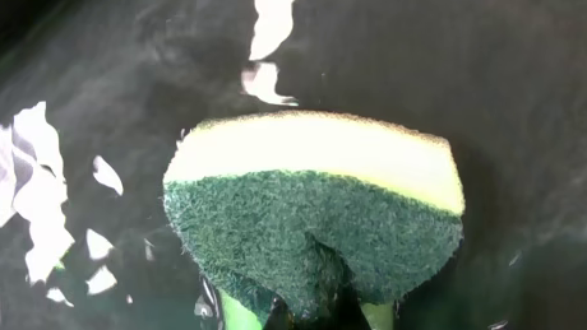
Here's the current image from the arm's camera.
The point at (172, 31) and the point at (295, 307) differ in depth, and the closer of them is the point at (295, 307).
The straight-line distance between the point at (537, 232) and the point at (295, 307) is 6.1 cm.
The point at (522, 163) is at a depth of 9.5 cm.
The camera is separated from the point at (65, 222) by 10.6 cm.
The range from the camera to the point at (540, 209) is 9.5 cm.
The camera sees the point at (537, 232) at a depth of 9.5 cm.
